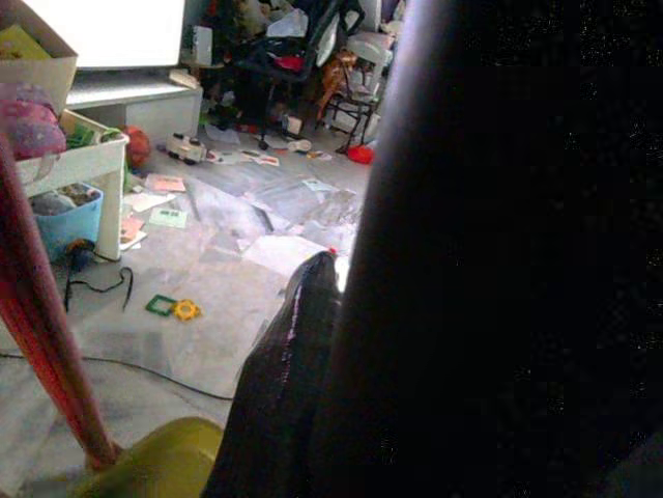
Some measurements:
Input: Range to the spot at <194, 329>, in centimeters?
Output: 114.4cm.
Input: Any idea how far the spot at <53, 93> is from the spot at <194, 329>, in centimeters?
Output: 69.3cm.
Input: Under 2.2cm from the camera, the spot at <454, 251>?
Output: No.
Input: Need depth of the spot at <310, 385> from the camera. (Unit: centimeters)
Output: 6.1cm.
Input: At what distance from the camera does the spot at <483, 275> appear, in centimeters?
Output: 5.0cm.
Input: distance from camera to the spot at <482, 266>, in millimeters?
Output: 49mm.
